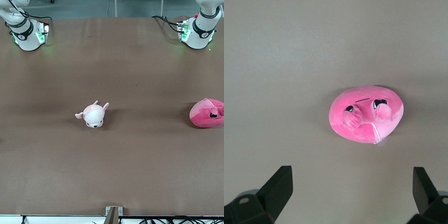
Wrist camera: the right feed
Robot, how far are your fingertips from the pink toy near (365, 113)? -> about 28.6 centimeters
